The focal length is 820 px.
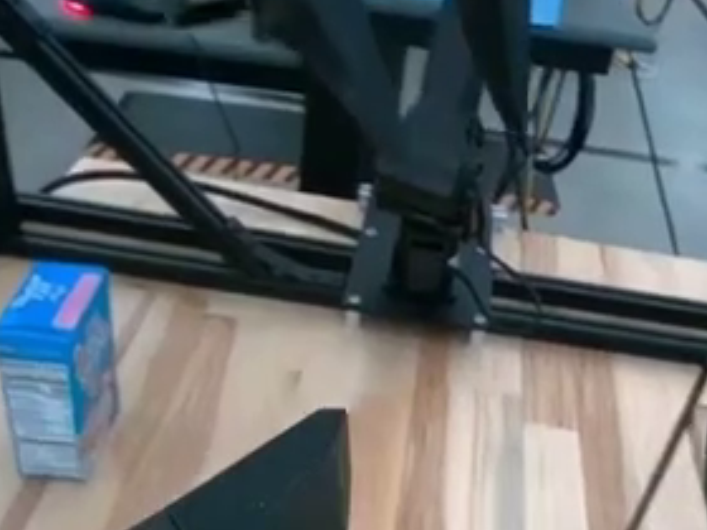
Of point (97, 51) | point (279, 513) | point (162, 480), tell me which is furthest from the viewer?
point (97, 51)

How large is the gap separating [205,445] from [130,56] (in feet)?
2.000

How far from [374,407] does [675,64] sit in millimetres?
3783

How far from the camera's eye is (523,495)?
0.558 metres

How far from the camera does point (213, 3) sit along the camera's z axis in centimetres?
30.5

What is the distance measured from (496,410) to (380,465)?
0.365ft

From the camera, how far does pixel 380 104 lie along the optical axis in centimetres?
31.7

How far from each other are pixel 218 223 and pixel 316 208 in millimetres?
156

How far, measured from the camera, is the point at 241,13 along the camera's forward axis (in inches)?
12.44

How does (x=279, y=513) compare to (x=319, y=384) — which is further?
(x=319, y=384)

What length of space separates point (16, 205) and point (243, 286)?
201 mm

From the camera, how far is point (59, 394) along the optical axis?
497 mm

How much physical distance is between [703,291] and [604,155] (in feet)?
7.826

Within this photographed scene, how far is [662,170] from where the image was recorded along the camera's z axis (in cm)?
299.5

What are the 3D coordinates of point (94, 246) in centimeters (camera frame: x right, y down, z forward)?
(-21.8, -1.5, 73.0)

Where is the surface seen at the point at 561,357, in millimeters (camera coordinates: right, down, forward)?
(181, 80, 684)

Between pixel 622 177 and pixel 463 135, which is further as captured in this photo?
pixel 622 177

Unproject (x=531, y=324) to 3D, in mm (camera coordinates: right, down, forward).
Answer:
(157, 52, 698)

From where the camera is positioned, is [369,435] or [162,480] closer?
[162,480]

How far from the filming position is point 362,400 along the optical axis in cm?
62.3

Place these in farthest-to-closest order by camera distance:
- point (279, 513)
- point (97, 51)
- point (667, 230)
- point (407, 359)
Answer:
1. point (667, 230)
2. point (97, 51)
3. point (407, 359)
4. point (279, 513)

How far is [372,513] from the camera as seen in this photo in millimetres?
537

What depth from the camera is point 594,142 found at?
310.8cm
